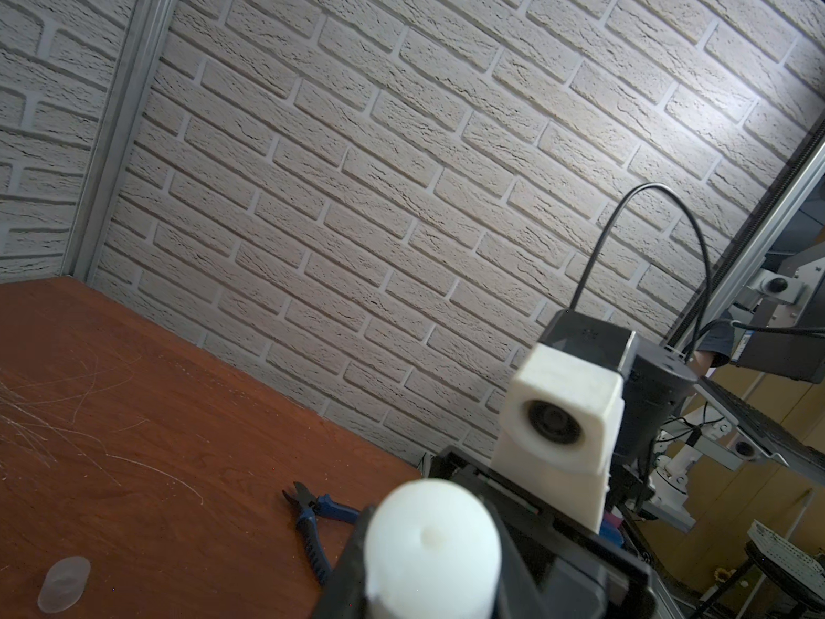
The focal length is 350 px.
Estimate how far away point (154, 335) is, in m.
0.597
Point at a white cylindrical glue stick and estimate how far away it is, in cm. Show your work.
Position in the image: (432, 543)
Opposite edges: (365, 549), (500, 549)
Size in pixels = 500 - 365 = 135 px
True size ~ 2.6 cm
Depth = focal length * true size / size in pixels = 350 * 2.6 / 135 = 6.7 cm
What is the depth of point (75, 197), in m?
0.601
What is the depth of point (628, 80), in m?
0.557
